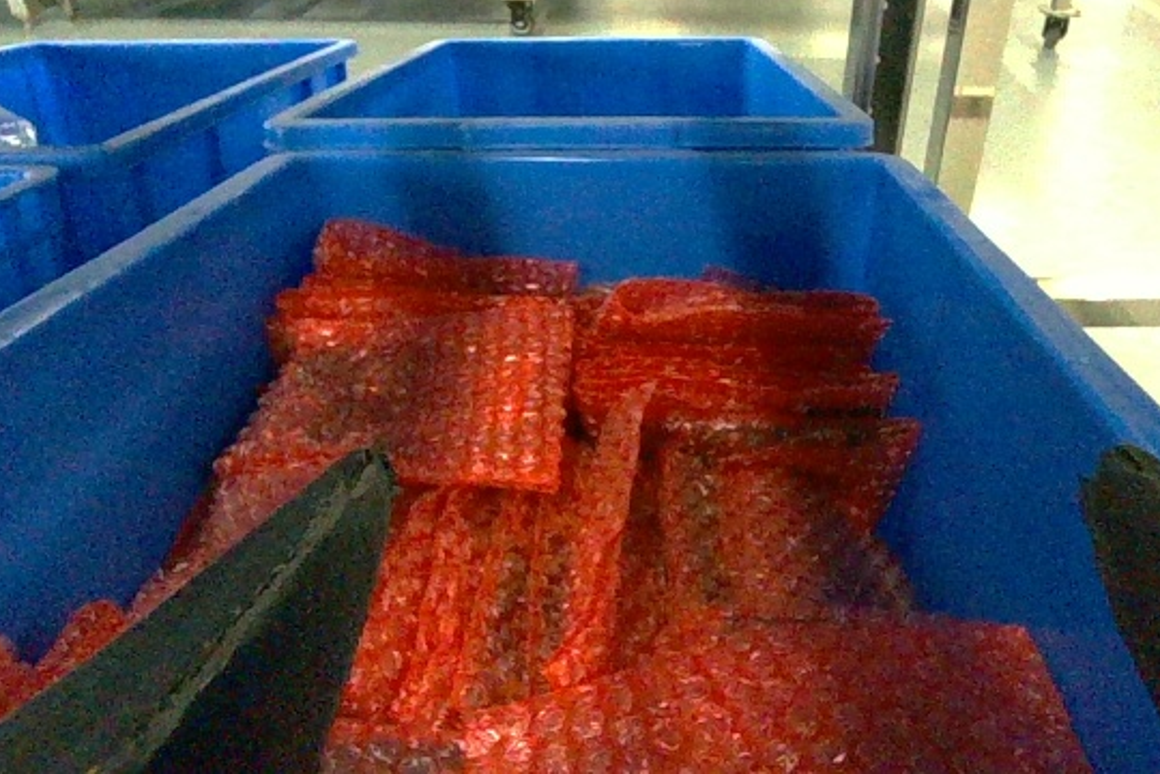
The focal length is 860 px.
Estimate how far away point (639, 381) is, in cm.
37.9
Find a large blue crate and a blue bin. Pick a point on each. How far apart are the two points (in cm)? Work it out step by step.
Large blue crate: pixel (121, 170), depth ≈ 49.7 cm
Blue bin: pixel (475, 95), depth ≈ 91.8 cm
Difference in the image plane ≈ 17.7 cm
Depth difference = 91.8 − 49.7 = 42.1 cm
Straight-line distance = √(difference in the image plane² + depth difference²) = √(17.7² + 42.1²) = 45.7 cm
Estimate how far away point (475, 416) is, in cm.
34.9
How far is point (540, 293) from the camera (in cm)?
44.6
